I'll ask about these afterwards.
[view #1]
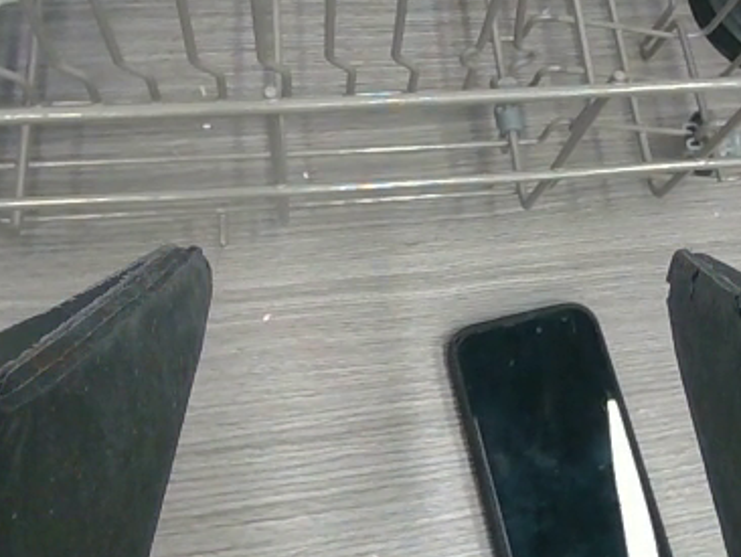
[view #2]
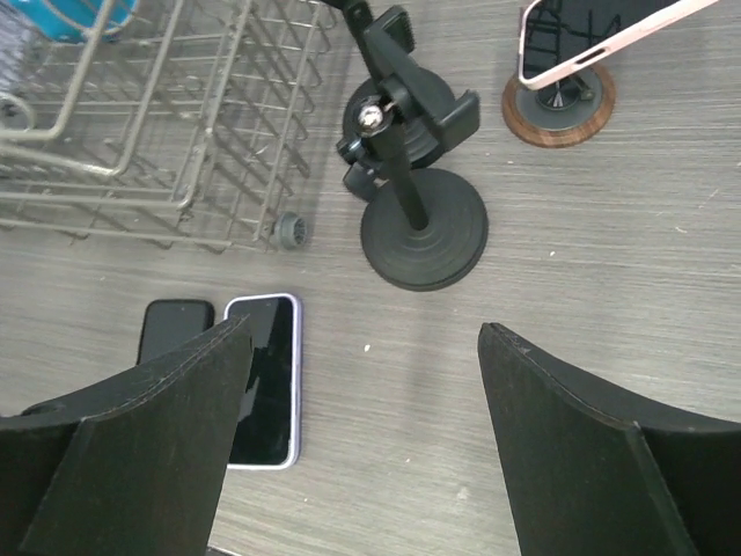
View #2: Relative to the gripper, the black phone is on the left.
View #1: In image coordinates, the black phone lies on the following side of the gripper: right.
